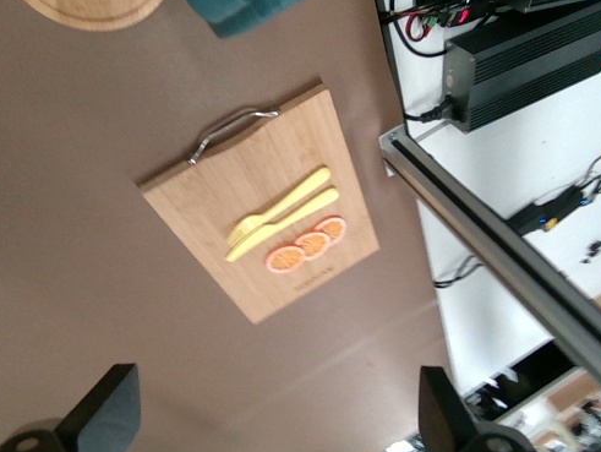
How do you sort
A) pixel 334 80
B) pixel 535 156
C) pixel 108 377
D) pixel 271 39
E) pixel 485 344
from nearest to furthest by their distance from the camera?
pixel 108 377
pixel 271 39
pixel 334 80
pixel 535 156
pixel 485 344

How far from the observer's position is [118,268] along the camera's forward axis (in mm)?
594

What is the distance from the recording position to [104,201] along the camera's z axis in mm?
524

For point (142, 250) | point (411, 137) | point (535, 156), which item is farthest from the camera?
point (535, 156)

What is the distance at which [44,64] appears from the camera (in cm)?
41.1

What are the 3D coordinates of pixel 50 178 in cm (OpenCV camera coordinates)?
(-25.3, -4.8, 48.1)

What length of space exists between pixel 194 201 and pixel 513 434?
48.5 cm

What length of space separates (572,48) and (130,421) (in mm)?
692

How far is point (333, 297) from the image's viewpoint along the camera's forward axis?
0.845 m

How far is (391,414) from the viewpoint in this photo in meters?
1.369

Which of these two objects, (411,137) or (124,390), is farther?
(411,137)

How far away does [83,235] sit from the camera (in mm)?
541

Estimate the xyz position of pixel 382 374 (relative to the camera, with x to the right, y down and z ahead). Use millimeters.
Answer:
(200, 360, 1158)

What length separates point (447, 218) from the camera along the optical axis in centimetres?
55.5

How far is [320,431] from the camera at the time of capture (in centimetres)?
121.6

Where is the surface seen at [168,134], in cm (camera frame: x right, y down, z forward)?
(-14.1, -9.8, 50.6)

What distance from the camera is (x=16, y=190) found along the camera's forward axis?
0.473 meters

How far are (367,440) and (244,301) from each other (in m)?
0.925

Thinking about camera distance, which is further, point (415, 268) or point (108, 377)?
point (415, 268)

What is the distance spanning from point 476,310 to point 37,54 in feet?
3.512

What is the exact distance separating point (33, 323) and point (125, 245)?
0.155 m

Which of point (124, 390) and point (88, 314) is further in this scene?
point (88, 314)

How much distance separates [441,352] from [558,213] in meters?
0.470
